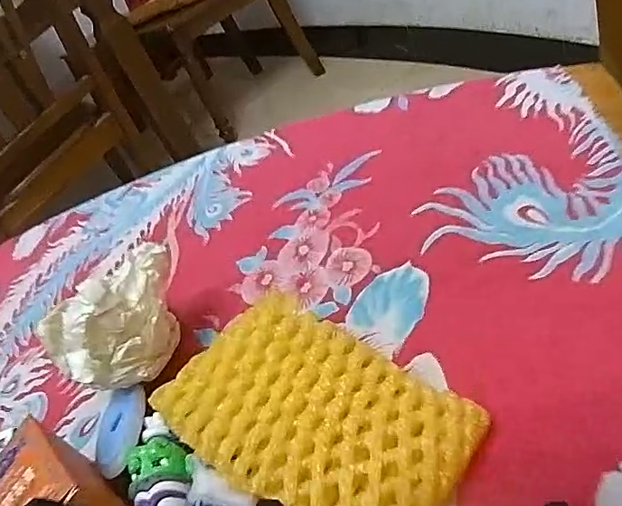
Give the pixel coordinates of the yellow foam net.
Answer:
[322,413]

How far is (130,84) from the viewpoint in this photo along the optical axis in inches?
50.21

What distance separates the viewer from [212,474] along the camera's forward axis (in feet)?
0.504

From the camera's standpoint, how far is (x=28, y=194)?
988 millimetres

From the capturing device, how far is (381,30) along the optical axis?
5.283 ft

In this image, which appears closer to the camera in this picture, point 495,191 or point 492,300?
point 492,300

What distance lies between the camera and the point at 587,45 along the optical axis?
3.757 feet

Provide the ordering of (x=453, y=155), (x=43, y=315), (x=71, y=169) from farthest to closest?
(x=71, y=169) → (x=43, y=315) → (x=453, y=155)

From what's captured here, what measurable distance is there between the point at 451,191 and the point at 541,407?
112mm

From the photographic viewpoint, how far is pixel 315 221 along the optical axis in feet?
0.827

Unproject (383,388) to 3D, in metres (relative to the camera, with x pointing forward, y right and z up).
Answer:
(0.149, 0.020, -0.037)

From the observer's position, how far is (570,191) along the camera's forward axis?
20.6cm

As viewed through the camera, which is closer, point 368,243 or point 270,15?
point 368,243

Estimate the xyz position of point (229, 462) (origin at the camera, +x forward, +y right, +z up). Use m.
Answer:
(0.142, -0.023, -0.055)

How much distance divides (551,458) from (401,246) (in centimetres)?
10.7

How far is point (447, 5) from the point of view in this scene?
1371 millimetres

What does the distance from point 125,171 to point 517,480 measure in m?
1.506

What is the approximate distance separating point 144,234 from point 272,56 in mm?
1916
